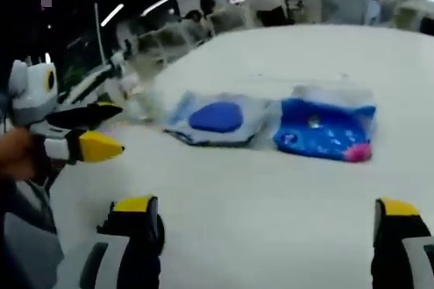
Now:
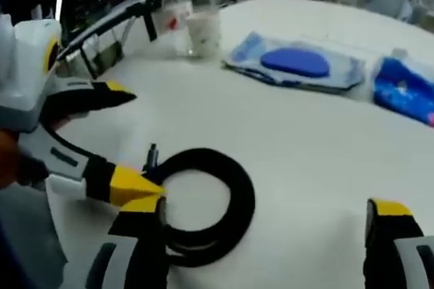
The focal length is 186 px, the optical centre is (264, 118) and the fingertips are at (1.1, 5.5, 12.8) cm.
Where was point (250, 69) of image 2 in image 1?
[178, 132]
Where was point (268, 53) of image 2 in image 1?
[195, 113]
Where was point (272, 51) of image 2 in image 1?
[199, 109]
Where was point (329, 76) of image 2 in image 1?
[240, 128]
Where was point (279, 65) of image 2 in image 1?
[200, 124]
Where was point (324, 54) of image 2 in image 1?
[242, 103]
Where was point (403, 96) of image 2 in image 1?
[312, 135]
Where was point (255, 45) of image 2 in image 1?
[186, 106]
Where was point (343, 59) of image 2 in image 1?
[259, 105]
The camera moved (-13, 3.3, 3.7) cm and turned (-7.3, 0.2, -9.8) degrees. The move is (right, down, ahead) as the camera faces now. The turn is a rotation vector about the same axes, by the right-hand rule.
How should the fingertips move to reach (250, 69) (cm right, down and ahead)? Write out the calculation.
In image 1: (178, 132)
Lens distortion: too large to triangulate
Estimated depth ≈ 26.6 cm
Right of the camera ≈ -2.0 cm
Down from the camera ≈ -7.3 cm
From the fingertips = (right, down, depth) - fingertips = (-2.0, -7.3, 26.6) - (1.1, 5.5, 12.8) = (-3.1, -12.8, 13.8) cm
Between the fingers? no
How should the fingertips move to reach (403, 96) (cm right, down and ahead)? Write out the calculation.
In image 1: (312, 135)
Lens distortion: too large to triangulate
Estimated depth ≈ 20.2 cm
Right of the camera ≈ 19.2 cm
Down from the camera ≈ -3.1 cm
From the fingertips = (right, down, depth) - fingertips = (19.2, -3.1, 20.2) - (1.1, 5.5, 12.8) = (18.1, -8.6, 7.4) cm
Between the fingers? no
